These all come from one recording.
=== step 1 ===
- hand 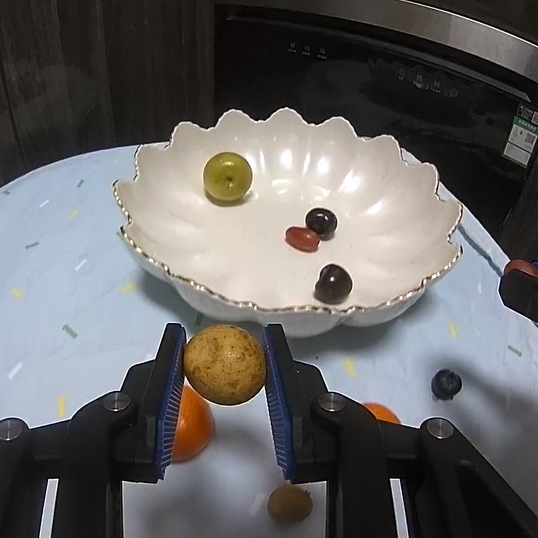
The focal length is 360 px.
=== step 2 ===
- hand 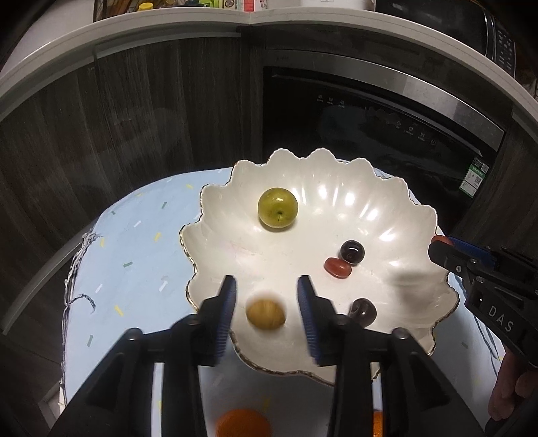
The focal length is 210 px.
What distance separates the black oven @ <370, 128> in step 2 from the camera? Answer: Roughly 37.2 cm from the viewpoint.
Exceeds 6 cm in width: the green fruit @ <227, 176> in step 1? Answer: No.
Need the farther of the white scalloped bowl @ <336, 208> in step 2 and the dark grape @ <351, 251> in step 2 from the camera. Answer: That would be the white scalloped bowl.
